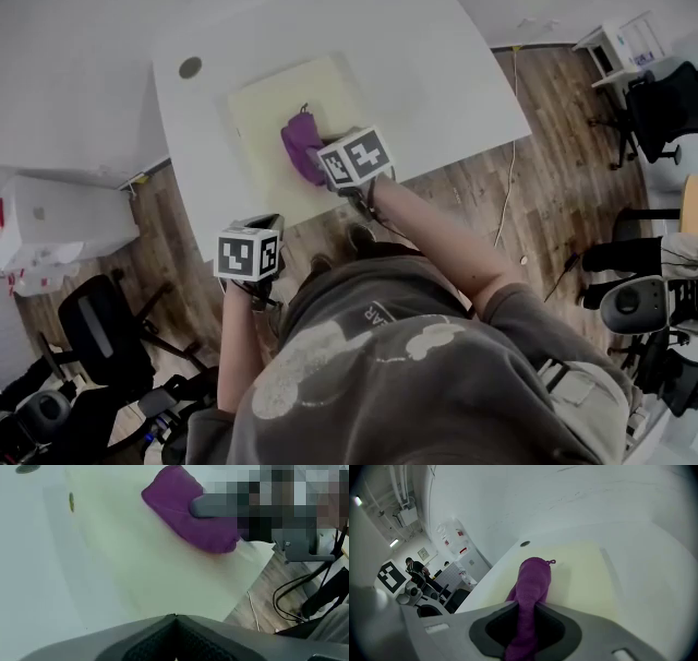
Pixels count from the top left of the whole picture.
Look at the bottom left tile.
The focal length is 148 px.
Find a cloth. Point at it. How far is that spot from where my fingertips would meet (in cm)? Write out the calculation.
Where the fingertips would meet: at (185, 615), depth ≈ 11.0 cm
Cloth: at (184, 514), depth ≈ 19.3 cm
Forward = object depth − fingertip depth = 19.3 − 11.0 = 8.3 cm
Right of the fingertips ≈ 0.4 cm
Down from the fingertips ≈ -9.7 cm
Distance = √(forward² + right² + down²) = √(8.3² + 0.4² + (-9.7)²) = 12.8 cm
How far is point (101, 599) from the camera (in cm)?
16.2
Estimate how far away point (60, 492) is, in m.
0.252
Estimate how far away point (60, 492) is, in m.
0.251
